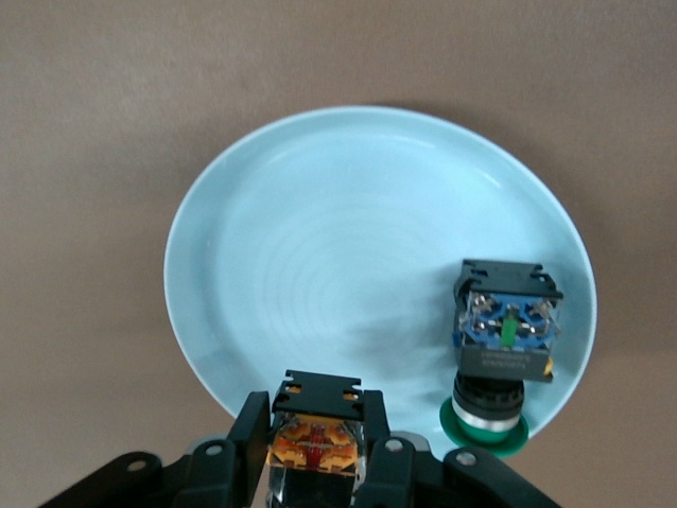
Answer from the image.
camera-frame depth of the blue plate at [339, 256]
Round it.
18 centimetres

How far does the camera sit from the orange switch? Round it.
14 centimetres

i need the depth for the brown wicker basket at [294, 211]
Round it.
Brown wicker basket not visible

